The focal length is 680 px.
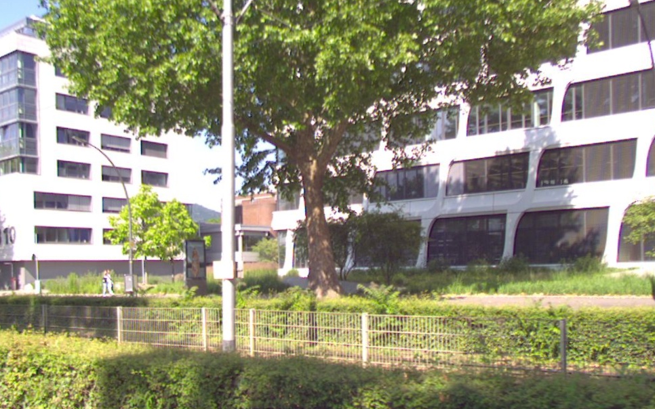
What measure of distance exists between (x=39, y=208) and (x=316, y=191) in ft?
170

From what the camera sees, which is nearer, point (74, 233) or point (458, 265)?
point (458, 265)

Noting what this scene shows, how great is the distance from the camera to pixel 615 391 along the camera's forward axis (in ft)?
25.8

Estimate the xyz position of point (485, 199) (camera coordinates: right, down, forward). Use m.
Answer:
(9.69, -0.24, 43.17)

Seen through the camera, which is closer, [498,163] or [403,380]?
[403,380]

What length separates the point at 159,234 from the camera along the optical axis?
4665 cm

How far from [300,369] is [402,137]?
68.2 ft

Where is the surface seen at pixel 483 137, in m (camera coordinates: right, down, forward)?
(9.66, -3.93, 43.69)

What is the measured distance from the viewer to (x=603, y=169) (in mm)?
39481

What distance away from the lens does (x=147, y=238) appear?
4625 centimetres

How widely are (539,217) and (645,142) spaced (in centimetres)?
668

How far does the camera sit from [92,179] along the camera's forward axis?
228 feet

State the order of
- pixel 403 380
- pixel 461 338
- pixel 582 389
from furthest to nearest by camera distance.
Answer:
1. pixel 461 338
2. pixel 403 380
3. pixel 582 389

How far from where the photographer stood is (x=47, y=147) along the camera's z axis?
6557 centimetres

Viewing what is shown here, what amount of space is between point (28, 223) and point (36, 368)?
62.5 meters

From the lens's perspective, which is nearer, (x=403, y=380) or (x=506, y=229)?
(x=403, y=380)

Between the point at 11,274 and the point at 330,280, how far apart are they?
46.4 meters

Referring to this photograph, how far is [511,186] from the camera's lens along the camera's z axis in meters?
42.4

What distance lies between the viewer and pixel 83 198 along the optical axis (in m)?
68.3

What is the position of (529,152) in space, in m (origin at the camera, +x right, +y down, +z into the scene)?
(11.88, -2.90, 41.61)

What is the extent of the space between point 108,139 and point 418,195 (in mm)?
39292

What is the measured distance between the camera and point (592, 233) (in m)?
39.4

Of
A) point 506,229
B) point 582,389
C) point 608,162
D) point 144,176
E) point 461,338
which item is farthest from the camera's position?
point 144,176
